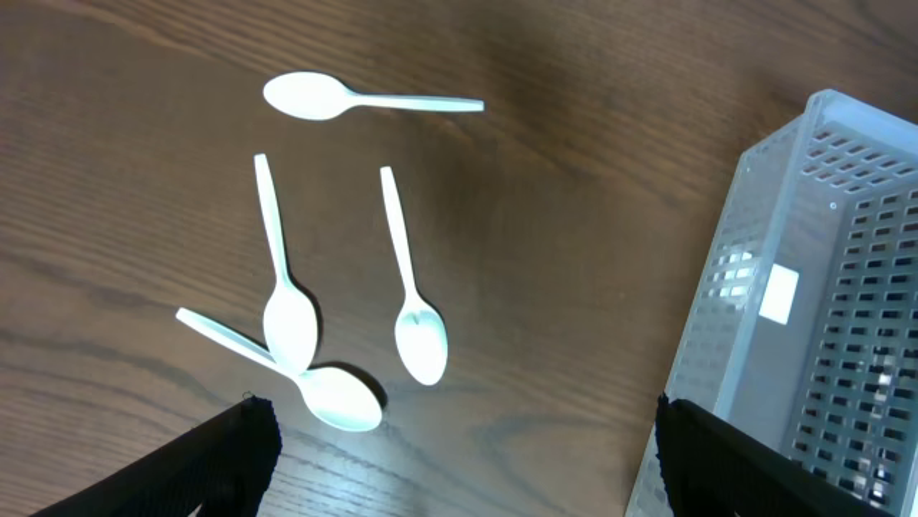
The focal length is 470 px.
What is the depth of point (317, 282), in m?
0.35
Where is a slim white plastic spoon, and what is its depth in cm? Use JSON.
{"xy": [342, 402], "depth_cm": 33.7}
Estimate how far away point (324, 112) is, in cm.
36.7
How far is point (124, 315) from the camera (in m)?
0.34
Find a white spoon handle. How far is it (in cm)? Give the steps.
Pixel: (263, 173)
Opposite edges: (258, 154), (285, 279)
Span in pixels = √((285 - 258)² + (279 - 154)²) = 128 px
Physical span ≈ 10.0 cm
Distance = focal length · physical span / span in pixels = 470 · 10.0 / 128 = 36.7 cm
